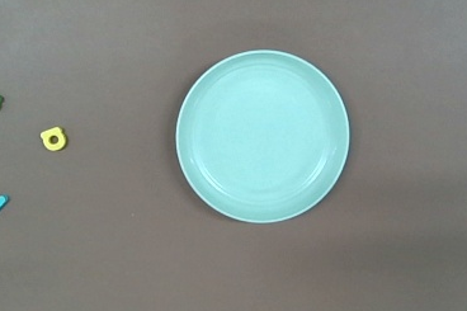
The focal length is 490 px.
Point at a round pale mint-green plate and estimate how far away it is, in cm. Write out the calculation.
Location: (262, 126)
Edges: (262, 50), (262, 222)
Apparent span = 222 − 50 = 172 px
Actual span ≈ 19.8 cm
Distance = focal length × actual span ÷ apparent span = 490 × 19.8 ÷ 172 = 56.4 cm
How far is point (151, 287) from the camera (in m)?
0.61
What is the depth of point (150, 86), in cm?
56.8
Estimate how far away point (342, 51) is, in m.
0.57
